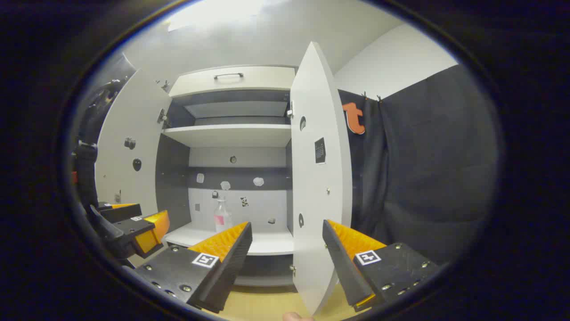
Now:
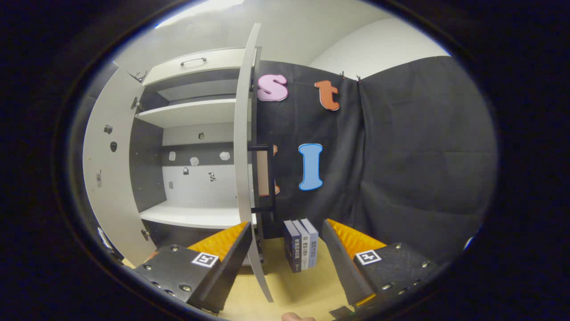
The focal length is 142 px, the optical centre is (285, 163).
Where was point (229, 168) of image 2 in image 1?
[263, 194]
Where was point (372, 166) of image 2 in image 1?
[395, 187]
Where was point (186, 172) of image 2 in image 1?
[215, 195]
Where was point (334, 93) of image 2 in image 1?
[359, 116]
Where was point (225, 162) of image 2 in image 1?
[258, 187]
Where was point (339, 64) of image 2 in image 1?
[356, 84]
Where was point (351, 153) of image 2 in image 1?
[376, 175]
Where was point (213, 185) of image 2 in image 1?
[245, 210]
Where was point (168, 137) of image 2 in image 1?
[196, 158]
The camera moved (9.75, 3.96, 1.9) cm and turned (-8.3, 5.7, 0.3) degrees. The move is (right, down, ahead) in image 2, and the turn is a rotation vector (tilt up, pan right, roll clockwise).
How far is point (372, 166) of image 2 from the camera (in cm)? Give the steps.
Match in image 1: (395, 187)
Lens distortion: too large to triangulate
Depth by eye ≈ 77.8 cm
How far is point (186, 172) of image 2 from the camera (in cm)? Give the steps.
Match in image 1: (215, 195)
Lens distortion: too large to triangulate
Depth by eye ≈ 58.2 cm
